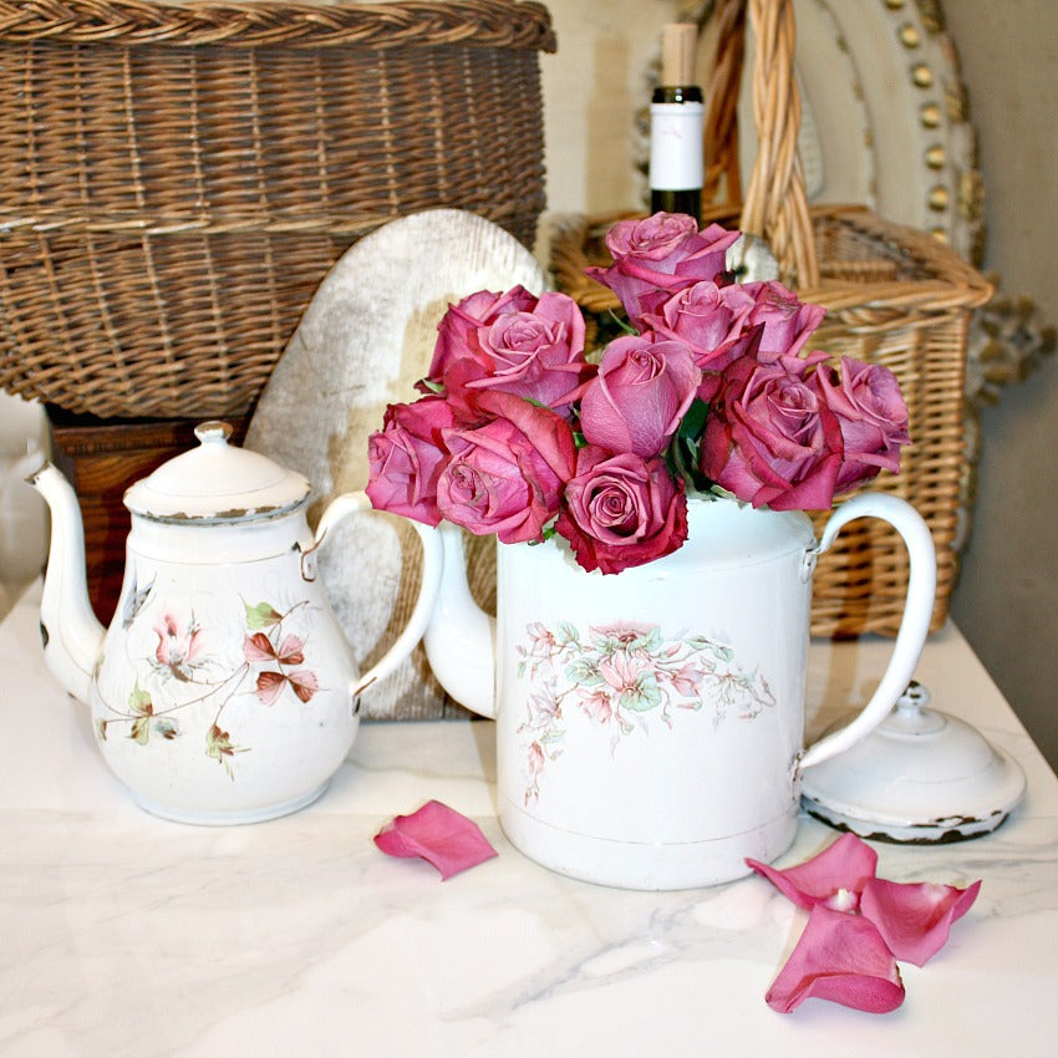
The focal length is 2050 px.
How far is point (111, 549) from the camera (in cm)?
128.5
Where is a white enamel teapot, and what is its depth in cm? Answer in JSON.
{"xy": [213, 635], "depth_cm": 104.6}
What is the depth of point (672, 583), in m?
0.971
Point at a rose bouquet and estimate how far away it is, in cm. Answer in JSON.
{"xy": [632, 407], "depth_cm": 91.2}
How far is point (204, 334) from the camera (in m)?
1.197
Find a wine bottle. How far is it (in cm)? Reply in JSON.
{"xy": [676, 127], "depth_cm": 108.5}
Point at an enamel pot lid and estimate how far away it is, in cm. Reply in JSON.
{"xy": [916, 779], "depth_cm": 108.0}
